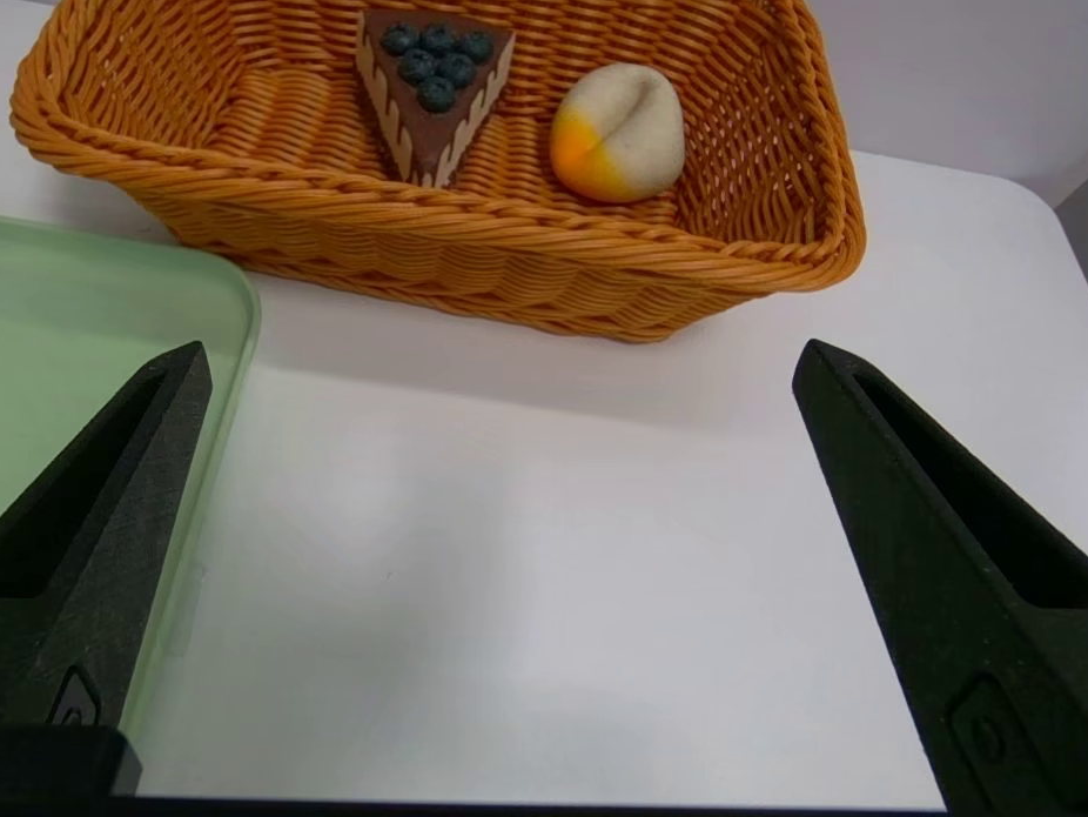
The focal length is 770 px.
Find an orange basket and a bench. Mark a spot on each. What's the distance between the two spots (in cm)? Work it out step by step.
Orange basket: at (498, 229), depth ~ 24.6 cm
Bench: at (428, 558), depth ~ 27.4 cm
Offset across the image ~ 11.4 cm
Depth offset = 27.4 - 24.6 = 2.8 cm
Distance = sqrt(offset across the image**2 + depth offset**2) = sqrt(11.4**2 + 2.8**2) = 11.7 cm
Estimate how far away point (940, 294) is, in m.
0.379
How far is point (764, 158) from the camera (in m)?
0.320
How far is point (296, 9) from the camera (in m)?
0.372
